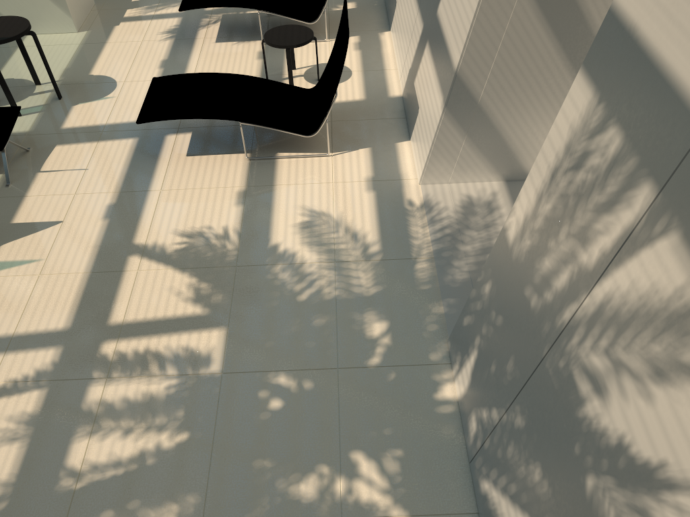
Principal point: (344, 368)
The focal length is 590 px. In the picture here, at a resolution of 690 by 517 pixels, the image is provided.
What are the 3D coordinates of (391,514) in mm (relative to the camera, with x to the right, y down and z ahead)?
(271, 865, 3455)

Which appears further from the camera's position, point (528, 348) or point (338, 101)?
point (338, 101)

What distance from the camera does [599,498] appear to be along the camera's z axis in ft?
7.58

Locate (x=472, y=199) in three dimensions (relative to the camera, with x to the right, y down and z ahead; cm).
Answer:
(116, -153, 535)

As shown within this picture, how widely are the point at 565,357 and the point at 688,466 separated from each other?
874 mm

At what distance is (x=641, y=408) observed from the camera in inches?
83.2

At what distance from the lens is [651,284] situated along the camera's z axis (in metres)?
2.13

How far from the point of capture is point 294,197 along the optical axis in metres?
5.45

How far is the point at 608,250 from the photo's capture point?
7.92 feet

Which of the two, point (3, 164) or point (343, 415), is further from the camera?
point (3, 164)

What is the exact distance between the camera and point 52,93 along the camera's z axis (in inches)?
272

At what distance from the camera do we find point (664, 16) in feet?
7.21

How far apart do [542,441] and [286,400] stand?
1805 mm

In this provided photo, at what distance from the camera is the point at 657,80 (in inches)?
86.9

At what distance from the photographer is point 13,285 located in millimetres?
4821

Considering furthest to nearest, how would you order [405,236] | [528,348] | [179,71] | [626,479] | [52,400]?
1. [179,71]
2. [405,236]
3. [52,400]
4. [528,348]
5. [626,479]

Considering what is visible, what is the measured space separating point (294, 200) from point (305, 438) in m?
2.59

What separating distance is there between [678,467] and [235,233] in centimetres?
411

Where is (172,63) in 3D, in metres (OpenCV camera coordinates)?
(-2.13, -3.77, 7.28)

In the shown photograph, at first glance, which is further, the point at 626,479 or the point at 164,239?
the point at 164,239

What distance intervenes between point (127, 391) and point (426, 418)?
2.08m

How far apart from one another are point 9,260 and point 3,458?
2062mm

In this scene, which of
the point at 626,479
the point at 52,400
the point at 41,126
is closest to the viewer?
the point at 626,479
